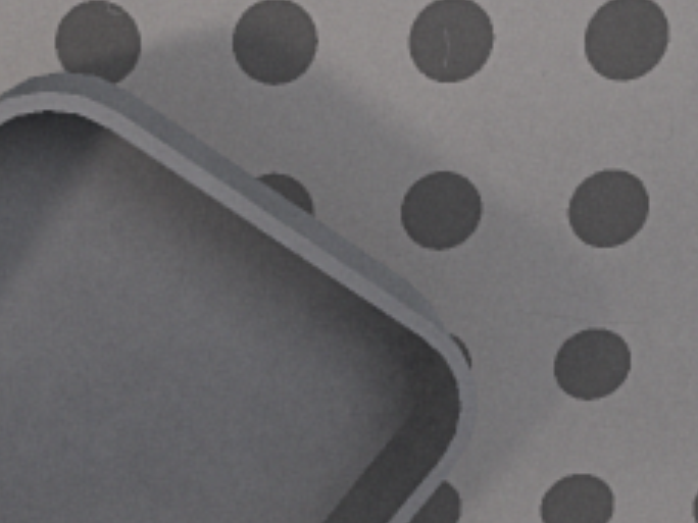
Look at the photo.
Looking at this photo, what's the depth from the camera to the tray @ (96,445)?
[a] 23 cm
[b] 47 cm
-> a
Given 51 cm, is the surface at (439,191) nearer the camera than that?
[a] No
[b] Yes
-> b
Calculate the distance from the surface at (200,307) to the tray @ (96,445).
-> 4 cm.
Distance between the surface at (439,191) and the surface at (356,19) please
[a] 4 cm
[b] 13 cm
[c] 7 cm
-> a
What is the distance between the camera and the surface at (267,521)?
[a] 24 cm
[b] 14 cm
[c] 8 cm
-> a
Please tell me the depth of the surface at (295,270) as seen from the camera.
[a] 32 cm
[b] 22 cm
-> b
